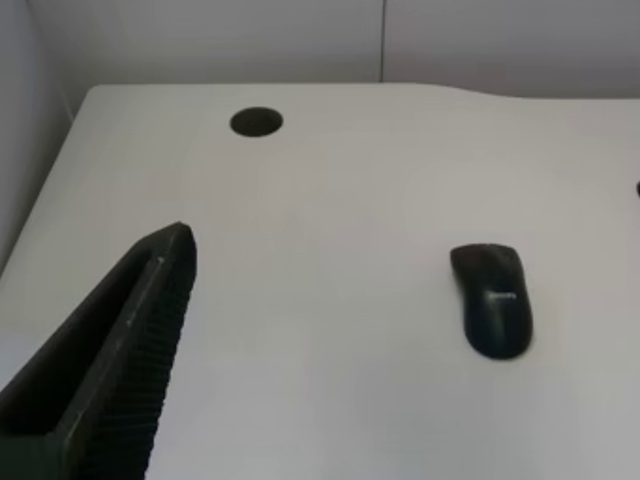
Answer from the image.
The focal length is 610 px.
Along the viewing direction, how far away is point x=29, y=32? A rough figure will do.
Maybe 0.70 m.
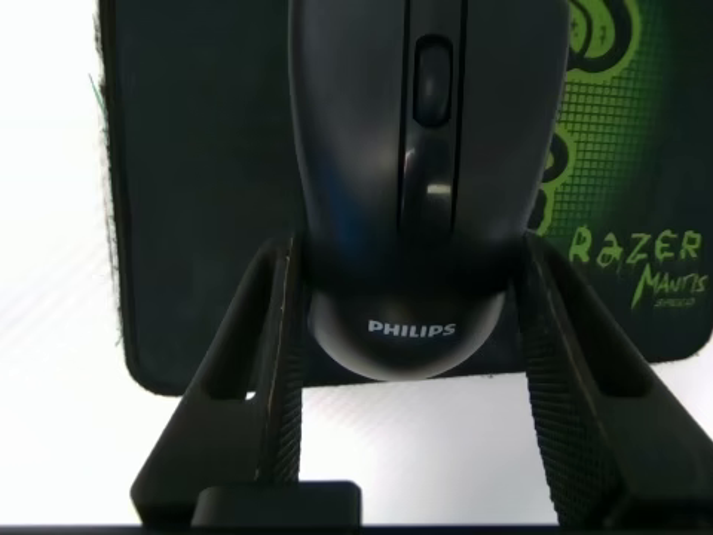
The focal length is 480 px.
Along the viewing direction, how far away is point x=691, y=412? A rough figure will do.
Maybe 0.25 m.
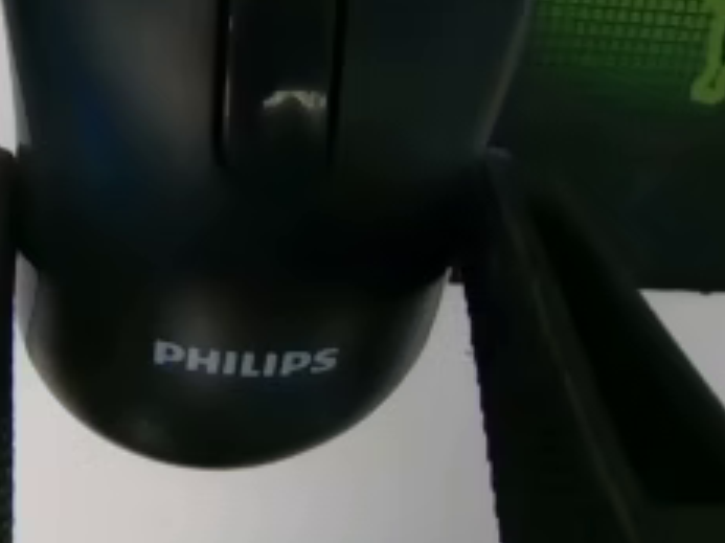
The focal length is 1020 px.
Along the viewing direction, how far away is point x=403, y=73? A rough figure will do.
Maybe 0.10 m.
